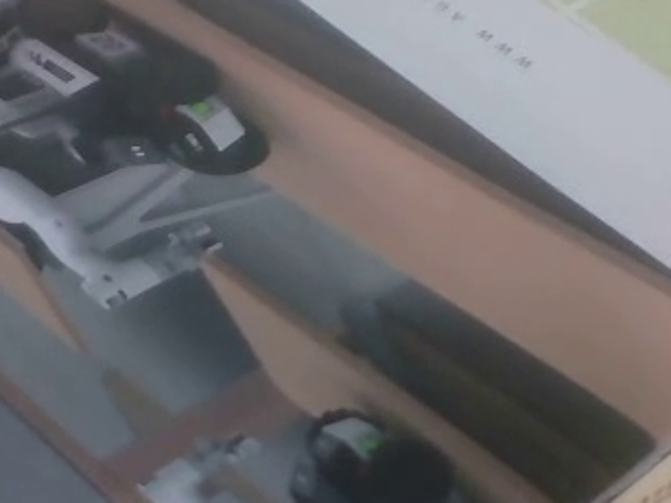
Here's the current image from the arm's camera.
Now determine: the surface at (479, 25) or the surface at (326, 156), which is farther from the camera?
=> Between the surface at (479, 25) and the surface at (326, 156), the object deeper in the scene is the surface at (479, 25).
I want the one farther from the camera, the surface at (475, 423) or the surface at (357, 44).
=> Of the surface at (475, 423) and the surface at (357, 44), the one sitting further away is the surface at (357, 44).
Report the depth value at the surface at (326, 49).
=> From the viewpoint of this photo, the surface at (326, 49) is 0.258 m away.
